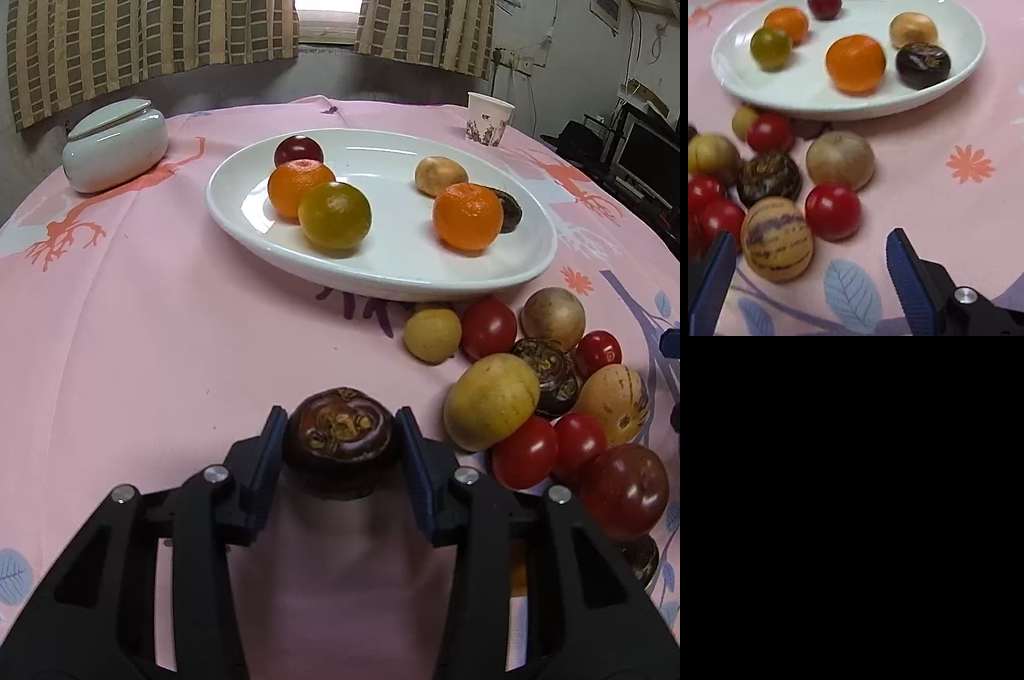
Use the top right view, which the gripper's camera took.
Of the striped pale melon-like fruit at (777, 247) and the surface at (711, 156), the one in front from the camera's view is the striped pale melon-like fruit at (777, 247).
Out of the surface at (730, 202) and the surface at (742, 85), closest to the camera is the surface at (730, 202).
The surface at (781, 205) lies at roughly 14.7 centimetres from the camera.
The surface at (820, 262) sits 16.5 centimetres from the camera.
In the comparison between the surface at (982, 186) and the surface at (799, 223), the closer to the camera is the surface at (799, 223).
